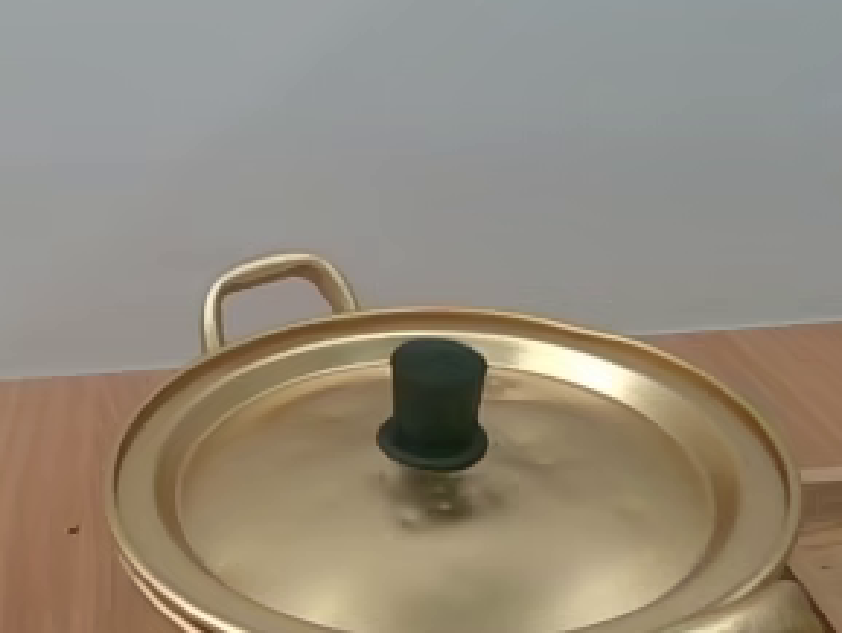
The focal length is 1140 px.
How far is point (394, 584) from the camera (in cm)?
24.6
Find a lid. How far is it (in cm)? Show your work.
Pixel: (467, 497)
Endpoints: (112, 495), (796, 495)
Apparent size = 796 − 112 = 684 px
Actual size ≈ 16.4 cm
Distance = focal length × actual size / apparent size = 1140 × 16.4 / 684 = 27.3 cm
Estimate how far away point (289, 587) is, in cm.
25.2
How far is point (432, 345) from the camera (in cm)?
27.9
